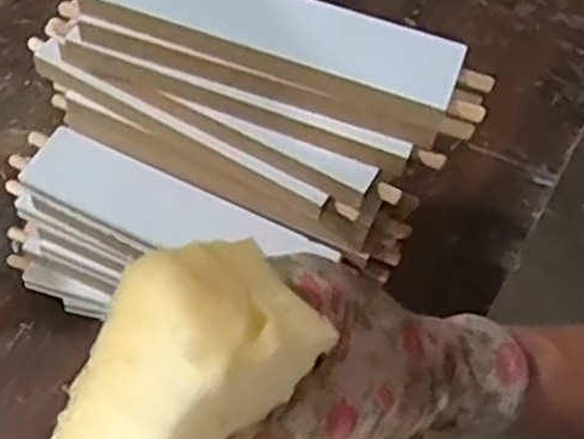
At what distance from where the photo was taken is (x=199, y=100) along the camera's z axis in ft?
1.343

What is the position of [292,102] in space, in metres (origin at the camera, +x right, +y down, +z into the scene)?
(0.000, -0.059, 0.392)

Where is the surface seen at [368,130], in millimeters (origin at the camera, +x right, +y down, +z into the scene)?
(37, -44, 389)

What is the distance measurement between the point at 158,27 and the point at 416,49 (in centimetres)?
12.8

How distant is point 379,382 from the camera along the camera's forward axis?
27.6 cm

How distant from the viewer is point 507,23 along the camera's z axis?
76.1 cm

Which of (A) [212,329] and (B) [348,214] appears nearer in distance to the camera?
(A) [212,329]

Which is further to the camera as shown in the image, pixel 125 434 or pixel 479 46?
pixel 479 46

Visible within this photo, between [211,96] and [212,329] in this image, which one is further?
[211,96]

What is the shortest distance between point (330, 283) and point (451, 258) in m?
0.326

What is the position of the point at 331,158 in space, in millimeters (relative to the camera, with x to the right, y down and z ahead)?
(20, -31, 401)

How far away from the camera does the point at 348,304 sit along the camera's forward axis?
0.282 metres

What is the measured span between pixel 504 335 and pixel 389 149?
0.112 meters

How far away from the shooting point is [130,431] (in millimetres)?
228

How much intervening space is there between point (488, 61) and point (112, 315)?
22.36 inches

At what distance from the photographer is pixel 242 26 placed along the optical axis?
0.374m

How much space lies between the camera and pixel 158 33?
387 mm

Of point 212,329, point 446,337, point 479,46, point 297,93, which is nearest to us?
point 212,329

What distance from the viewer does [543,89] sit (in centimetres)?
71.8

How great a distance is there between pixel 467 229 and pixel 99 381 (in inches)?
16.85

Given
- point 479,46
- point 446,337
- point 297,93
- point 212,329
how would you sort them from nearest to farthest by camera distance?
point 212,329 < point 446,337 < point 297,93 < point 479,46

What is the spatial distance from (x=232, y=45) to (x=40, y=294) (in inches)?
10.33

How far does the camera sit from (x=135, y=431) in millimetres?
227
